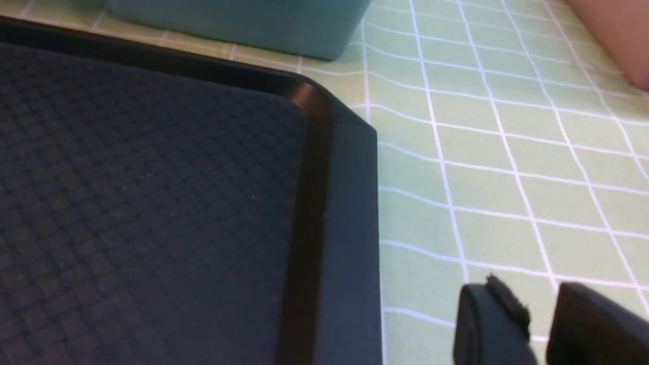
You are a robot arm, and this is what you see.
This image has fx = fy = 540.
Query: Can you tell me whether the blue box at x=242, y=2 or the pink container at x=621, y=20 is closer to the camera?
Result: The blue box.
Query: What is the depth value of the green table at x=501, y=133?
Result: 36.5 centimeters.
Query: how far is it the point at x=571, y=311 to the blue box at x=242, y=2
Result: 30.9 centimeters.
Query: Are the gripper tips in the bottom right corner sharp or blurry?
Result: Somewhat blurry
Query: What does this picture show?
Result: A black tray with a textured base sits on a pale green surface with a white grid, with parts of a teal object and a reddish object at the top and dark gripper tips at the bottom right.
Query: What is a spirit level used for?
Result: It is used to check whether a surface is perfectly horizontal or vertical.
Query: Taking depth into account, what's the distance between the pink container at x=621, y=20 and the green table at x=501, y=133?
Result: 18.3 centimeters.
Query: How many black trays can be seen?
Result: Just one
